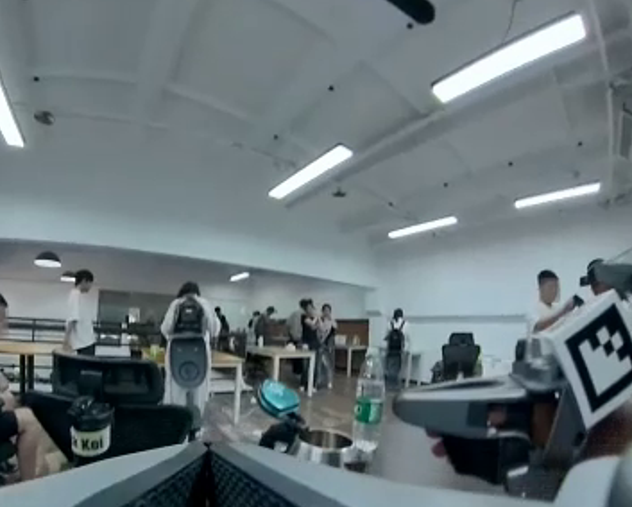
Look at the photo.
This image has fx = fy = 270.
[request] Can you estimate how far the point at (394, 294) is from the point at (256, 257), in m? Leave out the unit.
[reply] 3.42
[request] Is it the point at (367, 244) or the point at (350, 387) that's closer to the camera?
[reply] point at (350, 387)
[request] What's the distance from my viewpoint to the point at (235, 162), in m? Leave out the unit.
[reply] 4.04
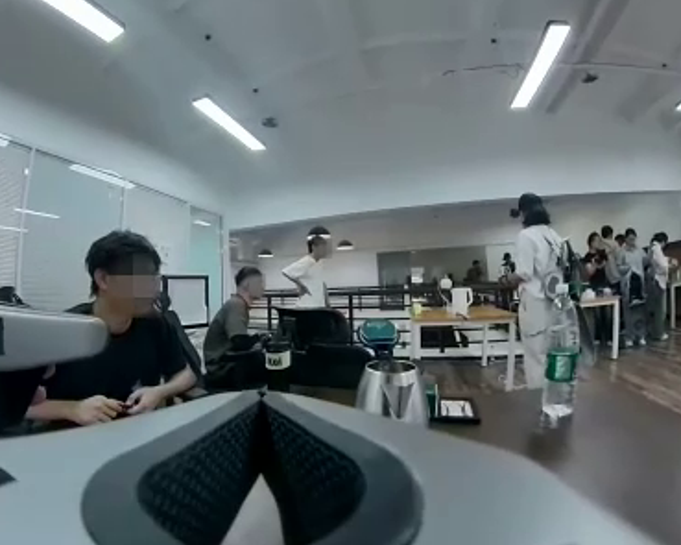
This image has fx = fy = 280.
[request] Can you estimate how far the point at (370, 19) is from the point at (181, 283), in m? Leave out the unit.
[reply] 3.24
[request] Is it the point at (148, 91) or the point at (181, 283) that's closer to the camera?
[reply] point at (181, 283)
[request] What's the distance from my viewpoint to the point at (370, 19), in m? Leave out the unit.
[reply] 2.37
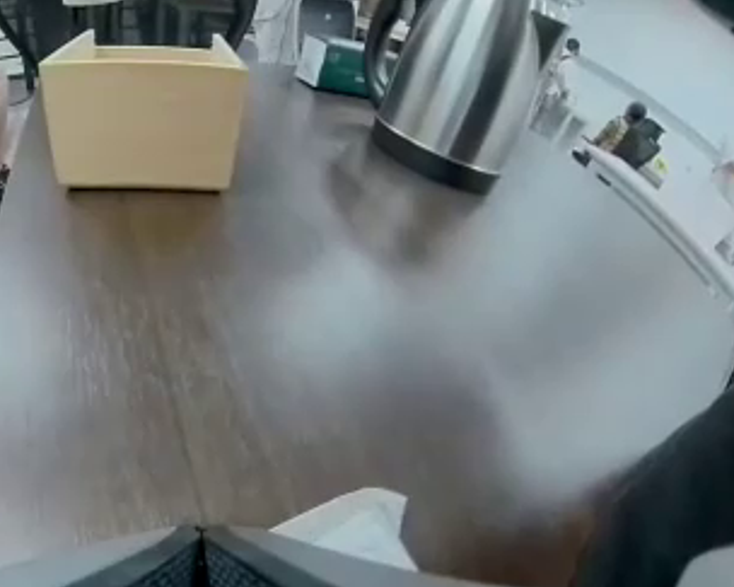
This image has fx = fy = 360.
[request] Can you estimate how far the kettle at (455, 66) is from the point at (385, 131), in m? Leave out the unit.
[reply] 0.10
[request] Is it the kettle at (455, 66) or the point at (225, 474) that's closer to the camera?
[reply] point at (225, 474)
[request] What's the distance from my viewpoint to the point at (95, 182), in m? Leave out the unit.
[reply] 0.19
